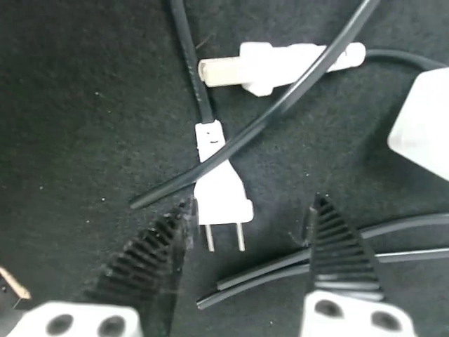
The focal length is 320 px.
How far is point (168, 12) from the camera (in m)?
0.100
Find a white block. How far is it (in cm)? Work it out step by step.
Pixel: (422, 126)
Edges: (418, 75), (418, 165)
Size in the image = 165 − 75 = 90 px
Real size ≈ 3.1 cm
Distance = focal length × real size / size in the image = 320 × 3.1 / 90 = 11.0 cm
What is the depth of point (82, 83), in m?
0.107
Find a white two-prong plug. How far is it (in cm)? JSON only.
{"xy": [222, 197], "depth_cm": 12.3}
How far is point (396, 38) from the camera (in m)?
0.105
